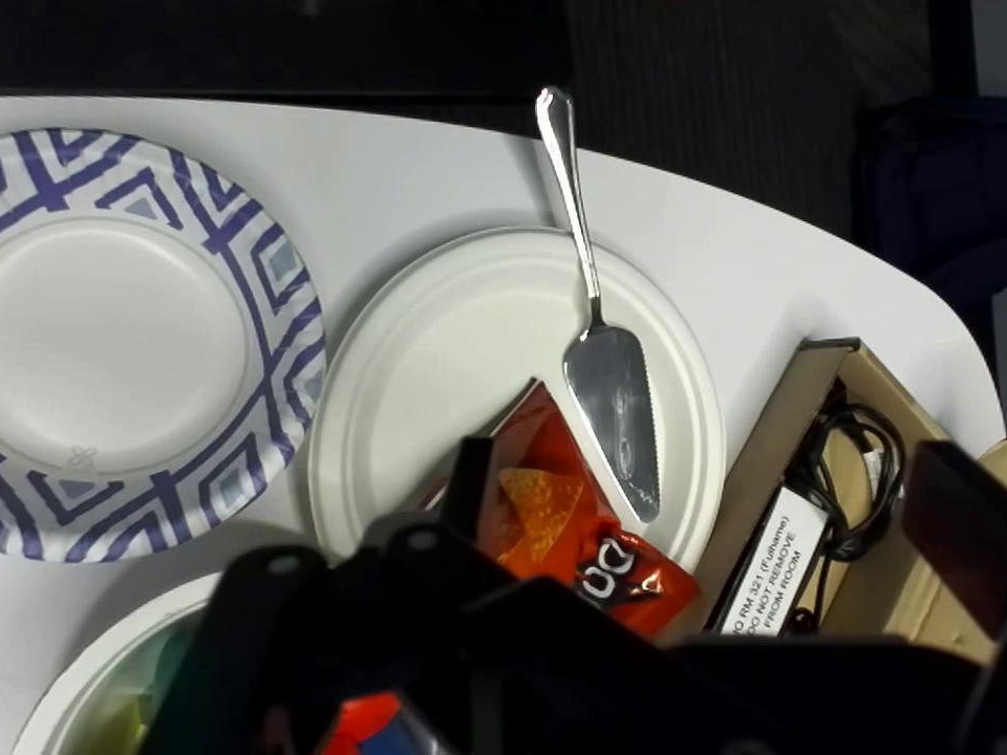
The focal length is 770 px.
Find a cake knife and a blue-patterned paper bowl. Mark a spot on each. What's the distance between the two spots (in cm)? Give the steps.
Cake knife: at (613, 409), depth ~ 39.3 cm
Blue-patterned paper bowl: at (100, 336), depth ~ 29.2 cm
Offset across the image ~ 20.5 cm
Depth offset = 39.3 - 29.2 = 10.1 cm
Distance = sqrt(offset across the image**2 + depth offset**2) = sqrt(20.5**2 + 10.1**2) = 22.9 cm
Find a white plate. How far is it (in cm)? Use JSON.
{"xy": [424, 358], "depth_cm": 34.6}
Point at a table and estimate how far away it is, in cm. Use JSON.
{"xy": [749, 274], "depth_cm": 45.3}
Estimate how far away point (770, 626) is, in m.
0.41
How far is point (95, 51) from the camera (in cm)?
29.6
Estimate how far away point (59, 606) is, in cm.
29.0
